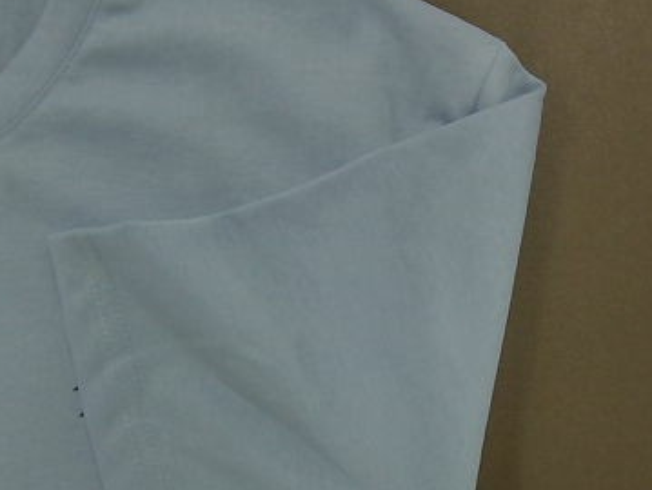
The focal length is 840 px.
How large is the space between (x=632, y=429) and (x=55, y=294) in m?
0.209

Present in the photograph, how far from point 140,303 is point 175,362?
2.4 centimetres

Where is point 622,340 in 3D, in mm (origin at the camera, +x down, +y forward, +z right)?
(33, 287, 103)

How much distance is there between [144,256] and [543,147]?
0.481 ft

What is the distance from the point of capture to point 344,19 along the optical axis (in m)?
0.305

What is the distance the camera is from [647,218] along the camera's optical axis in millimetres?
290

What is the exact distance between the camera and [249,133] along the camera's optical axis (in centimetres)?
30.4

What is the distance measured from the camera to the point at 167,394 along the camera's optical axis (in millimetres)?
295

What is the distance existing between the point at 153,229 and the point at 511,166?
12.8cm

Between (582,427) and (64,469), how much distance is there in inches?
7.19

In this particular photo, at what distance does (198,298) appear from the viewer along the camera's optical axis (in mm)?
298

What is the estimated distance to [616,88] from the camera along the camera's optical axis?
29.6 centimetres

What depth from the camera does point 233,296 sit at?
29.7 cm

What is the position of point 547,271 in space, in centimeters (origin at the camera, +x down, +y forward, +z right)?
(0.9, 29.2, 7.7)

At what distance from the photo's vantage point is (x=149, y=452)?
29.3cm

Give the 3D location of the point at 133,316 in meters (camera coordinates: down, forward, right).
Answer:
(0.026, 0.299, -0.068)

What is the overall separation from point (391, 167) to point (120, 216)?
0.098m

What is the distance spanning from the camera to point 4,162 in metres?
0.311
